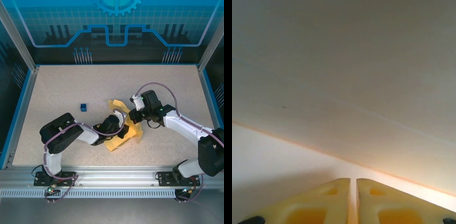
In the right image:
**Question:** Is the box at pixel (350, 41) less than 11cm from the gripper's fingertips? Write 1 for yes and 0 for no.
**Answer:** 1

